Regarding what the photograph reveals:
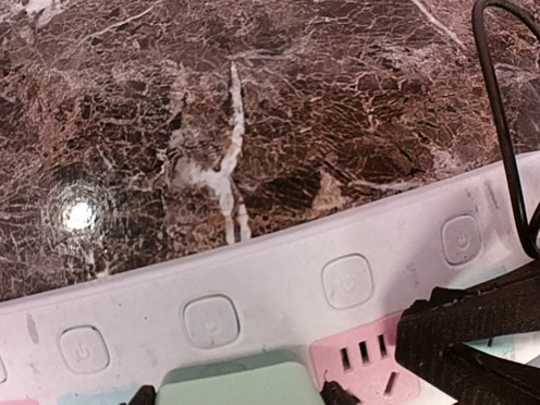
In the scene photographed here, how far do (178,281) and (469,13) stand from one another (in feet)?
0.579

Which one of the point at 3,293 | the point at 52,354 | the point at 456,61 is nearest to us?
the point at 52,354

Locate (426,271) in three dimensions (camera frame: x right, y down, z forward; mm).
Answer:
(50, 22, 111)

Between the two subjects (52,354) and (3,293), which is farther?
(3,293)

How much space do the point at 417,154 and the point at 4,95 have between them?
176mm

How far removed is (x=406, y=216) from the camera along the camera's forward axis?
0.111m

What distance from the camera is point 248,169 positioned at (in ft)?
0.448

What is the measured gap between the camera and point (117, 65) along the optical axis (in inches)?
5.25

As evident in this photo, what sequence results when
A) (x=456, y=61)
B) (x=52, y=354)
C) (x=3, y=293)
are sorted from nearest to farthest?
(x=52, y=354)
(x=3, y=293)
(x=456, y=61)

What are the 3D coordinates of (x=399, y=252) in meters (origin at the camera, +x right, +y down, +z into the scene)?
(0.040, 0.015, 0.110)

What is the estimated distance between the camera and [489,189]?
0.115 meters

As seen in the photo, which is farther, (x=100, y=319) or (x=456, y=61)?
(x=456, y=61)

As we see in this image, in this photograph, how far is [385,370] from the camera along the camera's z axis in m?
0.108

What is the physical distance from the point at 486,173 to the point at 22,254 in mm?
178

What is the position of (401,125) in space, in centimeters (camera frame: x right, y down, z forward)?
(5.3, -3.1, 14.3)

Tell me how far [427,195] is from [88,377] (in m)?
0.121

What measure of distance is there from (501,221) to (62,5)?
7.76 inches

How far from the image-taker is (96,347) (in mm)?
98

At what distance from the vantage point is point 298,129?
0.139 meters

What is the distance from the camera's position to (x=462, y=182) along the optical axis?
11.4 centimetres

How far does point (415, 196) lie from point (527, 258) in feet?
0.176

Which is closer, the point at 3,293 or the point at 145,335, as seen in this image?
the point at 145,335

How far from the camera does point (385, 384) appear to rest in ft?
0.353
